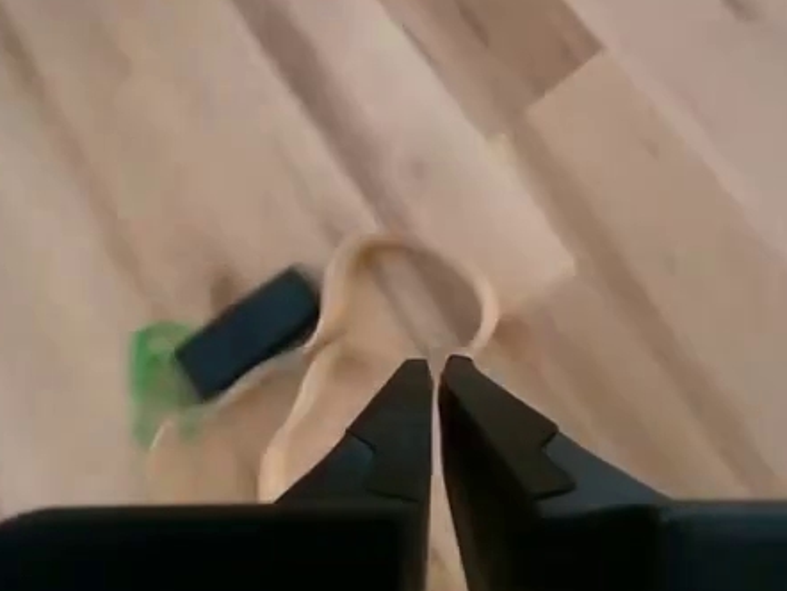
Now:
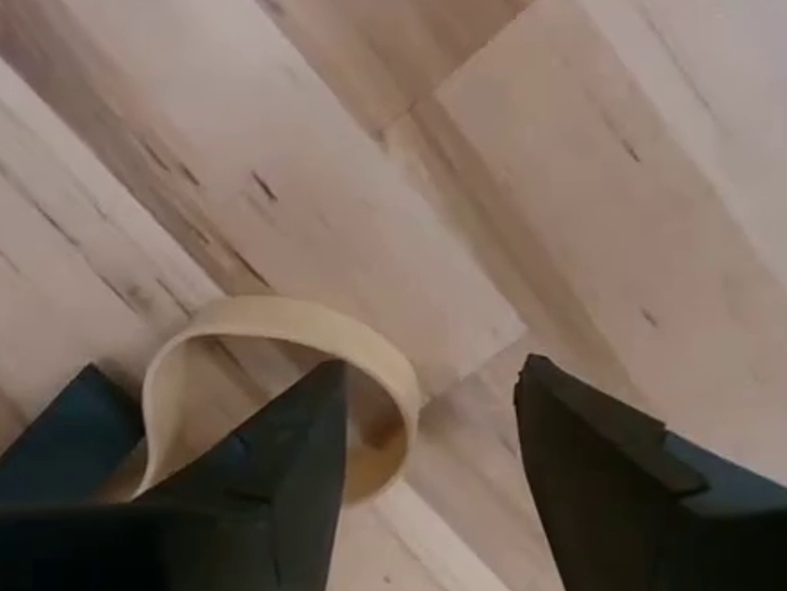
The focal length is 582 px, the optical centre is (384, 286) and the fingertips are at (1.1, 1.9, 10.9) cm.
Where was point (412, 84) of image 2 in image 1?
[509, 108]
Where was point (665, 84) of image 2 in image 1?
[676, 111]
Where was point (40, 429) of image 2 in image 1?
[244, 310]
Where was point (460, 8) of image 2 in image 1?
[542, 65]
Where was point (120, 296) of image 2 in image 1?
[321, 228]
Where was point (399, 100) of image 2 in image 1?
[502, 117]
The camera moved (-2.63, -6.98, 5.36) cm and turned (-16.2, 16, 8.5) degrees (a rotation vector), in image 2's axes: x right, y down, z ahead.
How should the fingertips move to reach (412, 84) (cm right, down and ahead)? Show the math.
In image 1: (509, 108)
Lens distortion: small
Without the rotation = (509, 108) rotated by (16.2, -16, -8.5) degrees = (305, -97)
Shift in y = -97 - 84 = -181 px
Pixels from centre = -97 - 286 = -383 px
Depth = (focal length · move down - pixels from centre · move ahead) / shift = (582 · (-6.98) - (-383) · 5.36) / (-181) = (-4062.36 - (-2052.88)) / (-181) = -2009.48 / (-181) = 11.1 cm
Right of the camera = (x - centre x) · depth / focal length = (412 - 384) · 11.1 / 582 = 0.5 cm
Down from the camera = (y - centre y) · depth / focal length = (84 - 286) · 11.1 / 582 = -3.9 cm
From the fingertips = (right, down, depth) - fingertips = (0.5, -3.9, 11.1) - (1.1, 1.9, 10.9) = (-0.6, -5.8, 0.2) cm
Is that point where the fingertips would close? no
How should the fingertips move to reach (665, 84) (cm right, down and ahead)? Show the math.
In image 1: (676, 111)
Lens distortion: small
Without the rotation = (676, 111) rotated by (16.2, -16, -8.5) degrees = (477, -97)
Shift in x = 477 - 665 = -188 px
Pixels from centre = 477 - 384 = 93 px
Depth = (focal length · move right - pixels from centre · move ahead) / shift = (582 · (-2.63) - 93 · 5.36) / (-188) = (-1530.66 - 498.48) / (-188) = -2029.14 / (-188) = 10.8 cm
Right of the camera = (x - centre x) · depth / focal length = (665 - 384) · 10.8 / 582 = 5.2 cm
Down from the camera = (y - centre y) · depth / focal length = (84 - 286) · 10.8 / 582 = -3.7 cm
From the fingertips = (right, down, depth) - fingertips = (5.2, -3.7, 10.8) - (1.1, 1.9, 10.9) = (4.1, -5.6, -0.1) cm
Is that point where the fingertips would close? no
